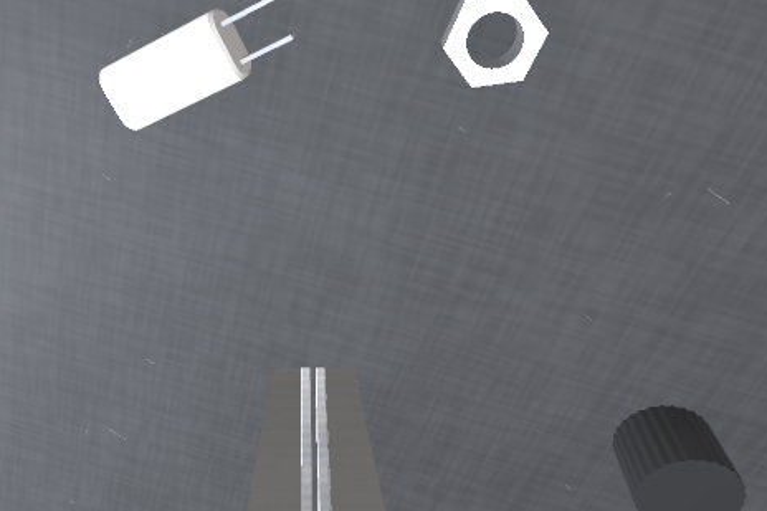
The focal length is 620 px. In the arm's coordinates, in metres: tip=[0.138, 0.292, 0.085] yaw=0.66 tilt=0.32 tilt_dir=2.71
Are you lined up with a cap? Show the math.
Cap: at (676, 463)
Spot straight below the gripper: (353, 184)
Offset right in the image ≈ 0.118 m
Offset up in the image ≈ -0.090 m
Image right, in the arm's axes = (cos(yaw), sin(yaw)) = (cos(0.66), sin(0.66)) = (0.790, 0.613)
Image up, in the arm's axes = (-sin(yaw), cos(yaw)) = (-0.613, 0.790)
Move = offset right × image right + offset up × image up = 0.118 × (0.790, 0.613) + (-0.090) × (-0.613, 0.790) = (0.148, 0.001) m
Target = tip + move = (0.138, 0.292) + (0.148, 0.001) = (0.286, 0.293) m
Distance to move = √(0.148² + 0.001²) = 0.148 m
Lined up (within 0.02 m)? 0.148 ≥ 0.02, so no
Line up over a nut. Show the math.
Nut: at (509, 60)
Spot straight below the gripper: (353, 184)
Offset right in the image ≈ 0.048 m
Offset up in the image ≈ 0.047 m
Image right, in the arm's axes = (cos(yaw), sin(yaw)) = (cos(0.66), sin(0.66)) = (0.790, 0.613)
Image up, in the arm's axes = (-sin(yaw), cos(yaw)) = (-0.613, 0.790)
Move = offset right × image right + offset up × image up = 0.048 × (0.790, 0.613) + 0.047 × (-0.613, 0.790) = (0.009, 0.067) m
Target = tip + move = (0.138, 0.292) + (0.009, 0.067) = (0.147, 0.359) m
Distance to move = √(0.009² + 0.067²) = 0.068 m
Lined up before moving (within 0.02 m)? 0.068 ≥ 0.02, so no
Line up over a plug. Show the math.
Plug: at (181, 68)
Spot straight below the gripper: (353, 184)
Offset right in the image ≈ -0.052 m
Offset up in the image ≈ 0.045 m
Image right, in the arm's axes = (cos(yaw), sin(yaw)) = (cos(0.66), sin(0.66)) = (0.790, 0.613)
Image up, in the arm's axes = (-sin(yaw), cos(yaw)) = (-0.613, 0.790)
Move = offset right × image right + offset up × image up = -0.052 × (0.790, 0.613) + 0.045 × (-0.613, 0.790) = (-0.069, 0.004) m
Target = tip + move = (0.138, 0.292) + (-0.069, 0.004) = (0.069, 0.296) m
Distance to move = √((-0.069)² + 0.004²) = 0.069 m
Lined up before moving (within 0.02 m)? 0.069 ≥ 0.02, so no
